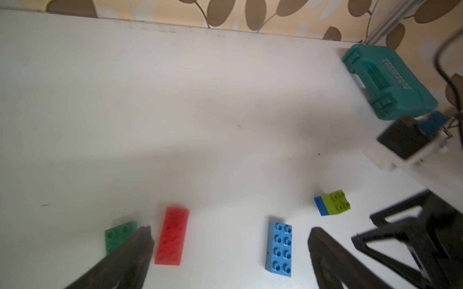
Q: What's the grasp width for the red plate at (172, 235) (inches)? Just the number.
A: 1.2
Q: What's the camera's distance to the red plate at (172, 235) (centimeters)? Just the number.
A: 21.4
